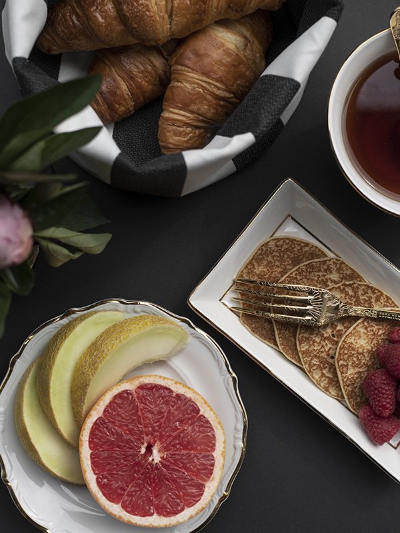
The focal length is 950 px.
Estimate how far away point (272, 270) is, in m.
0.744
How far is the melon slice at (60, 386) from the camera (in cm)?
68.9
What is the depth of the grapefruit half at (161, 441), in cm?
70.1
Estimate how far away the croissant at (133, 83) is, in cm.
67.8
